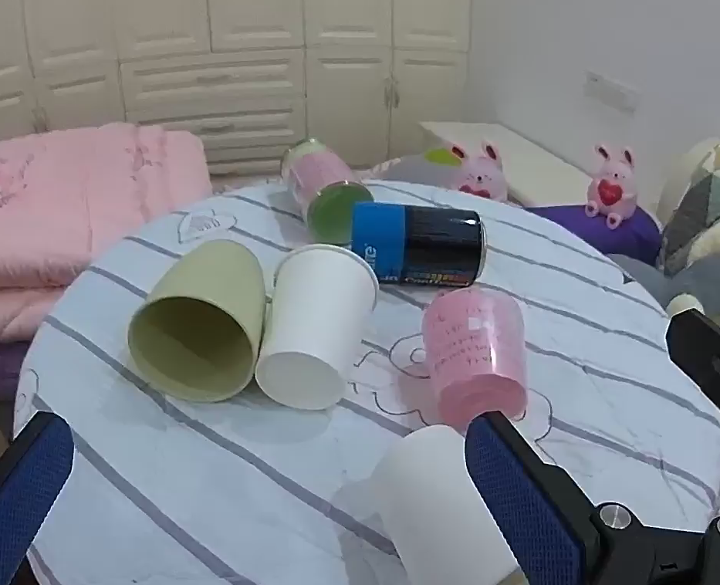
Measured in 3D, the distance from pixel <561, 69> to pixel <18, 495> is 1811 mm.
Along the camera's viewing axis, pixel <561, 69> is 1464 mm out.
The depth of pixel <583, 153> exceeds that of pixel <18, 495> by 1393 mm.
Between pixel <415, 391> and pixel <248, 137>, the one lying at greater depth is pixel <248, 137>.
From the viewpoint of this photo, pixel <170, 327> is 290 mm away.
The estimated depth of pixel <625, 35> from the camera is 1127 mm.
